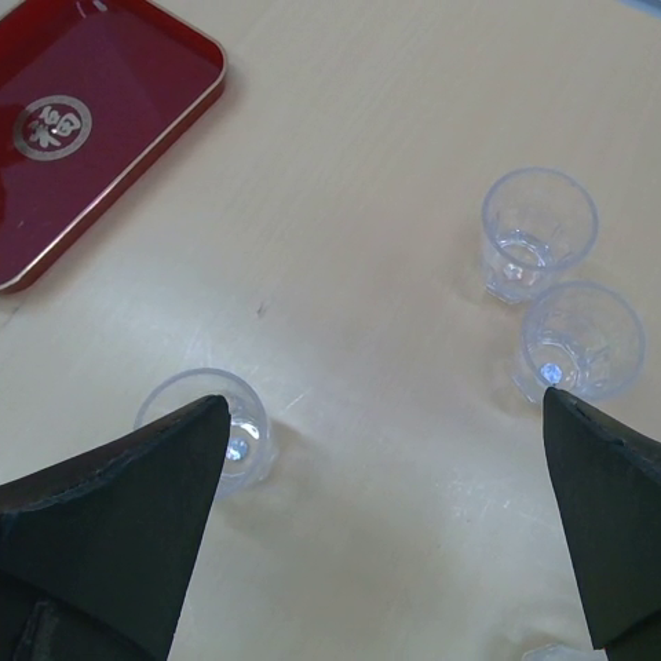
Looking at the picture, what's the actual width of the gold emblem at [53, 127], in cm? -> 5.5 cm.
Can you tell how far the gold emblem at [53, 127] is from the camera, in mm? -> 385 mm.
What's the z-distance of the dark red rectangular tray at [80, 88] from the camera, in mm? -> 395 mm.
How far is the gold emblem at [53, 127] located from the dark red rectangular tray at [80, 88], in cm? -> 3.7 cm.
